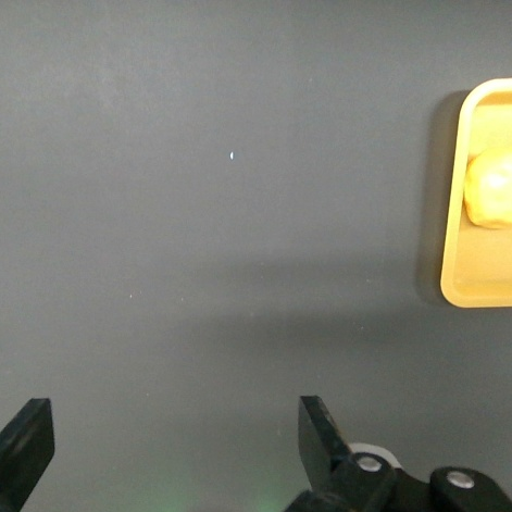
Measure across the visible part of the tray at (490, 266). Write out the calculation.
Actual size ≈ 26.6 cm
Opposite edges: (494, 79), (494, 306)
Size in the image = 306 − 79 = 227 px
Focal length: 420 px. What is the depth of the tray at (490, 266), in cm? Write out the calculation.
Depth = focal length × actual size / size in the image = 420 × 26.6 / 227 = 49.2 cm
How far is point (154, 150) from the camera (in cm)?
50.5
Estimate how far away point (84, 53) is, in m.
0.479
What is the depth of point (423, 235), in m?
0.527
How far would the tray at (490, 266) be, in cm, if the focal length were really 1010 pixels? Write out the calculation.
Depth = focal length × actual size / size in the image = 1010 × 26.6 / 227 = 118.4 cm
